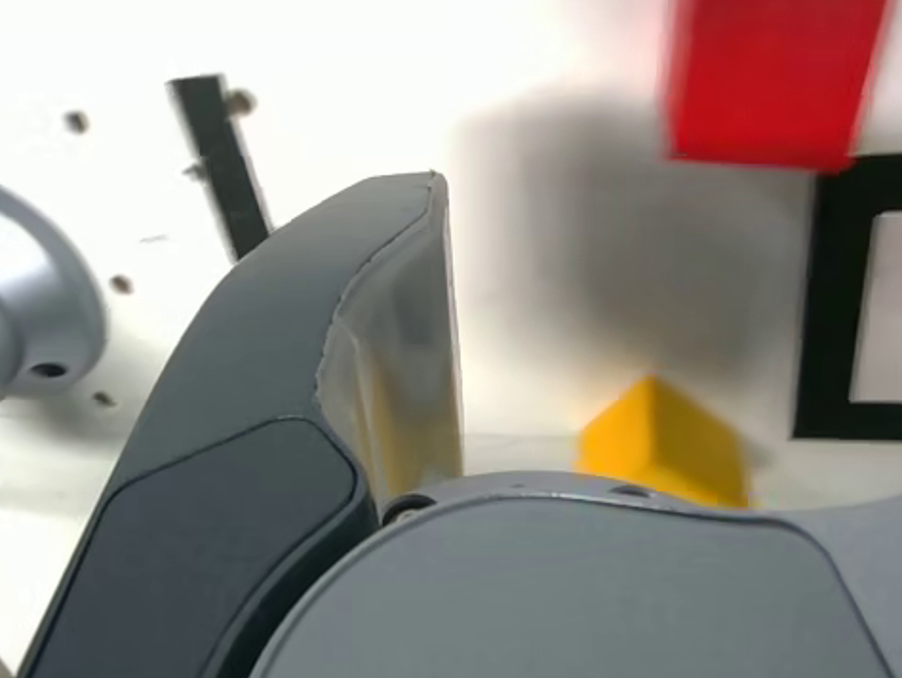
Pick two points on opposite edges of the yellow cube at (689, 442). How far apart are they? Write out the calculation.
Physical span: about 5.6 cm
Opposite edges: (593, 417), (749, 459)
Apparent span = sqrt((749 - 593)^2 + (459 - 417)^2) = 162 px
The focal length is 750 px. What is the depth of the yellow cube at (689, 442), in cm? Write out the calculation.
Depth = focal length * physical span / apparent span = 750 * 5.6 / 162 = 25.9 cm
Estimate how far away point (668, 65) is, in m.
0.193
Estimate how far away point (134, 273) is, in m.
0.284
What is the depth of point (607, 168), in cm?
22.0
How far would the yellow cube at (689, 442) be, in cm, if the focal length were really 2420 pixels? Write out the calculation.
Depth = focal length * physical span / apparent span = 2420 * 5.6 / 162 = 83.7 cm
